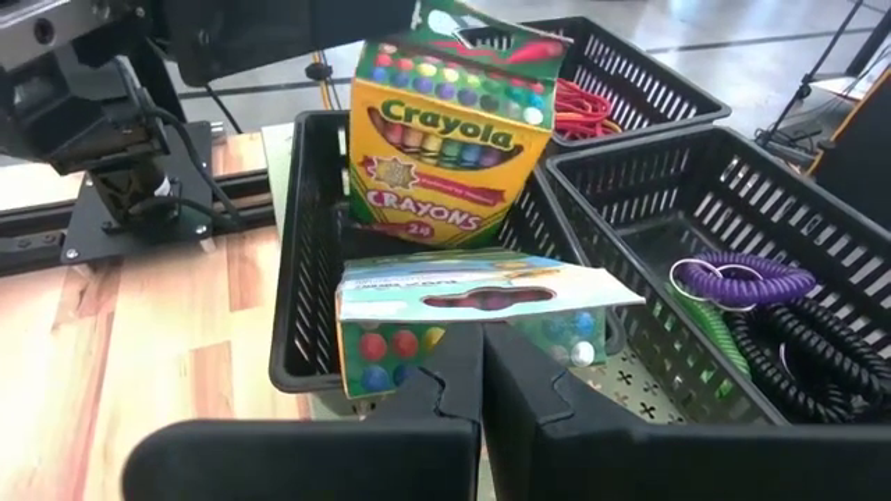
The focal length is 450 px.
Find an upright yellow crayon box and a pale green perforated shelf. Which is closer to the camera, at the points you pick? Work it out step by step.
Upright yellow crayon box: pixel (446, 139), depth: about 17.0 cm
Pale green perforated shelf: pixel (634, 379), depth: about 19.2 cm
Compare the depths: 17.0 < 19.2
Closer: upright yellow crayon box
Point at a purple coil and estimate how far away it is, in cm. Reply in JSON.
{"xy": [728, 284], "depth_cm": 19.9}
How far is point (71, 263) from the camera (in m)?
0.389
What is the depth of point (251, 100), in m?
2.335
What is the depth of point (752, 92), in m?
2.611
